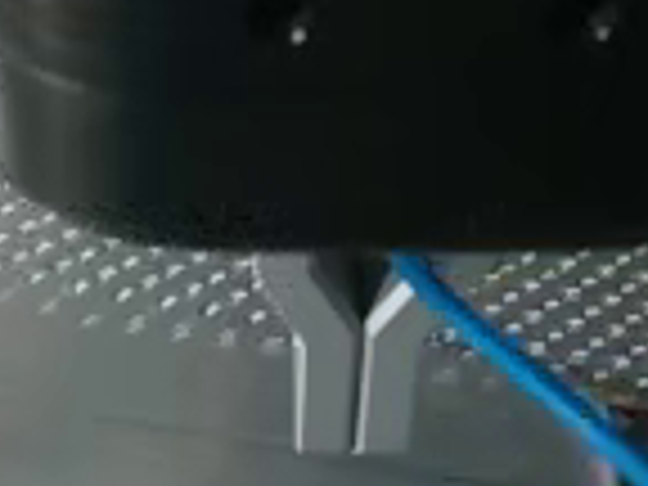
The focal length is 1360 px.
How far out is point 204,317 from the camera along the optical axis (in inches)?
23.75

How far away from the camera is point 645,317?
0.662 m

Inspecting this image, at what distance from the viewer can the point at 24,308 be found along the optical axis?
58.6 centimetres

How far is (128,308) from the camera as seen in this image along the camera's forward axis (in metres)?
0.598

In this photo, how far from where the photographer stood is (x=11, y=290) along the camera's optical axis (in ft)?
1.939

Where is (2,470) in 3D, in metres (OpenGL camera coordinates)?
(-0.126, -0.089, -0.524)

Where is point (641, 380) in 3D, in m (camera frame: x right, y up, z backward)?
(0.145, -0.063, -0.632)

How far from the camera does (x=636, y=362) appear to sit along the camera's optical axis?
0.639 metres

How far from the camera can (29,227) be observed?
622 millimetres

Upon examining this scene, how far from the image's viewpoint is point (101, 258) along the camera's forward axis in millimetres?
616

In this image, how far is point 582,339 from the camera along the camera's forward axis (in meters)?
0.642
